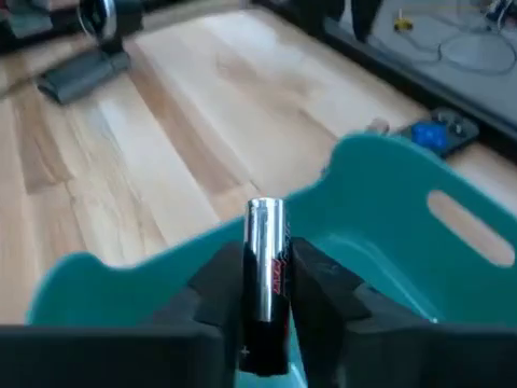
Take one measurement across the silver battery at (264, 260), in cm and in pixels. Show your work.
True span ≈ 3.2 cm
Opposite edges: (263, 321), (267, 198)
Span in pixels = sqrt((267 - 263)^2 + (321 - 198)^2) = 123 px
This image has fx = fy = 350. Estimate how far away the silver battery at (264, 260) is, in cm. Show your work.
Depth = focal length * true span / span in pixels = 350 * 3.2 / 123 = 9.1 cm
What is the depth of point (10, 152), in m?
0.335
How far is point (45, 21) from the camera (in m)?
0.485
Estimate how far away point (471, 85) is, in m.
1.881
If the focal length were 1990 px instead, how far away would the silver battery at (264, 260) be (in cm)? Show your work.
Depth = focal length * true span / span in pixels = 1990 * 3.2 / 123 = 51.8 cm
